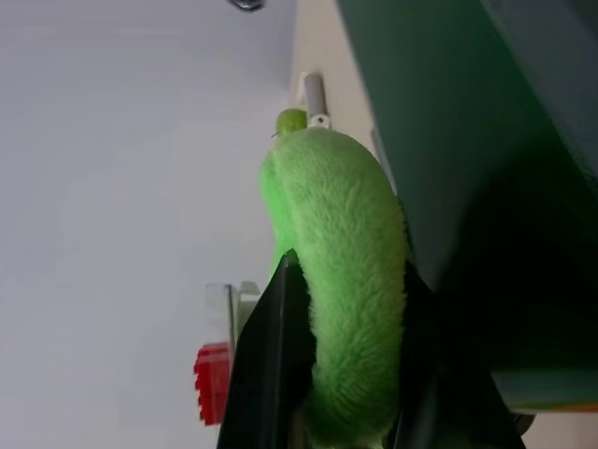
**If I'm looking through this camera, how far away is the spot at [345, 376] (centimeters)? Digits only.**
6.0

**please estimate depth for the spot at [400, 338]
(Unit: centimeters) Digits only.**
6.2

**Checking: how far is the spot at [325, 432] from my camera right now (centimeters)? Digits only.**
6.0

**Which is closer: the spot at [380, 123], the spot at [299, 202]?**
spot at [299, 202]

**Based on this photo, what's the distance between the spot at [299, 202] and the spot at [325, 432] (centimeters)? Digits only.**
3.9

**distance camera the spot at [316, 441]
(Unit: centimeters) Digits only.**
6.1

